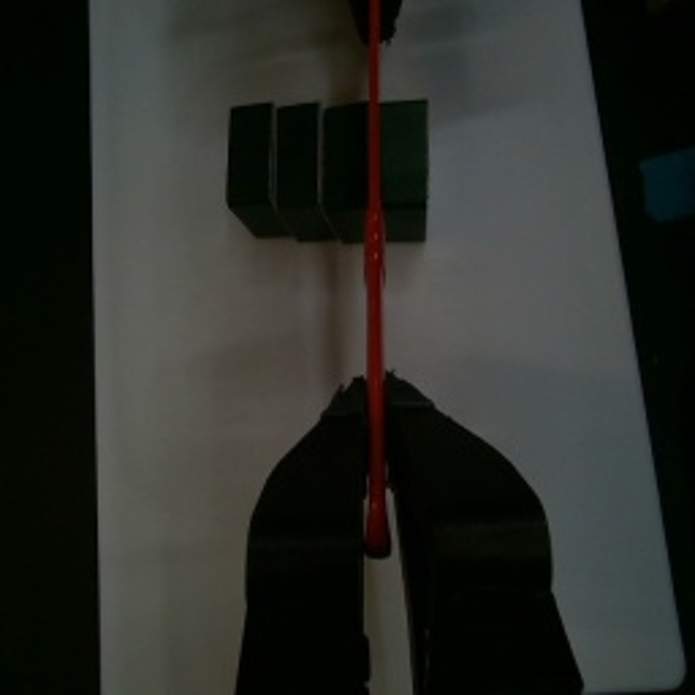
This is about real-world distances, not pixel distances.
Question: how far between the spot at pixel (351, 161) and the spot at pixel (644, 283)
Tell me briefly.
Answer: 0.150m or so.

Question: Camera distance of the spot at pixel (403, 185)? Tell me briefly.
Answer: Maybe 0.187m.

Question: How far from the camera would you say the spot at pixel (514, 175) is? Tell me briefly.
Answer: The camera is 0.221m from the spot at pixel (514, 175).

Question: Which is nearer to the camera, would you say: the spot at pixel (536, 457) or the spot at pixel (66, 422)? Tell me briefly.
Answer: The closer one is the spot at pixel (536, 457).

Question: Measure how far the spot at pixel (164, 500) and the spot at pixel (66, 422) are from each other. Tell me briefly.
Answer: Just about 0.073m.

